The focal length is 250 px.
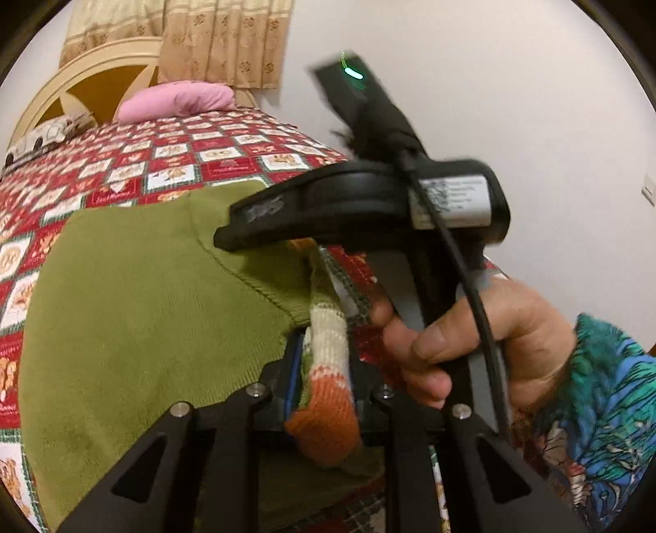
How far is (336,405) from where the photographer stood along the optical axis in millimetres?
73

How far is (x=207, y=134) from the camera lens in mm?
516

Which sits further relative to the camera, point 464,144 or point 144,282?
point 464,144

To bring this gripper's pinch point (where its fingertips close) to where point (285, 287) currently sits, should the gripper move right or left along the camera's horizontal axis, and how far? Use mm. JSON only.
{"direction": "left", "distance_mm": 21}

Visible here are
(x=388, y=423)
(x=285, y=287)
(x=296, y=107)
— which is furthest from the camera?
(x=296, y=107)

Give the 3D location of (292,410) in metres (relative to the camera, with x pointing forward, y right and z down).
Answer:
(0.076, -0.009, 0.044)

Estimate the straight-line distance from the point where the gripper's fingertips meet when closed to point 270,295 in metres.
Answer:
0.045

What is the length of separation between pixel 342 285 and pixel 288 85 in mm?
1698

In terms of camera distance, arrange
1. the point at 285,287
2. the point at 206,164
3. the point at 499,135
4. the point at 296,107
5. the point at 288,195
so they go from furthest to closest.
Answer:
the point at 296,107, the point at 499,135, the point at 206,164, the point at 285,287, the point at 288,195

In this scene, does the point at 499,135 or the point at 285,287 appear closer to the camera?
the point at 285,287

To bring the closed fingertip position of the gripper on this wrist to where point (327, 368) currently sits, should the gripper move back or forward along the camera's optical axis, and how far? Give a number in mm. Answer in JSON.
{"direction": "back", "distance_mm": 43}

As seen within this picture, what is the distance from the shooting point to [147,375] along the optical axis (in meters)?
0.103

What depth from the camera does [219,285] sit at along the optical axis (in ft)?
0.514

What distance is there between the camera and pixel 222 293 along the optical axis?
153 mm

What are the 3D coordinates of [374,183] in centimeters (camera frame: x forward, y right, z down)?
(8.2, 1.9, -3.3)

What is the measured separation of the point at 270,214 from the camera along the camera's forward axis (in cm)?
9.9

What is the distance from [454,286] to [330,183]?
7.3cm

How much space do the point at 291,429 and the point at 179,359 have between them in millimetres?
83

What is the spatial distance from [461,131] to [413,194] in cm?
120.6

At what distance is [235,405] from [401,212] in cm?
8.6

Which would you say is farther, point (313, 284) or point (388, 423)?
point (313, 284)

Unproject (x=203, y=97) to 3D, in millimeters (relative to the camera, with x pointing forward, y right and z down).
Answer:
(754, -487, -756)

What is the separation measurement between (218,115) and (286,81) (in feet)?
2.774

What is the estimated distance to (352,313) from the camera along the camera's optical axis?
0.589ft

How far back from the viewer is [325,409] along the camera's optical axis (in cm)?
7.1

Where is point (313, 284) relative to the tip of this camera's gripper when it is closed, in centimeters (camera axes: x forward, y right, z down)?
(1.1, -0.4, -3.2)

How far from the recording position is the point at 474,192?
0.071 meters
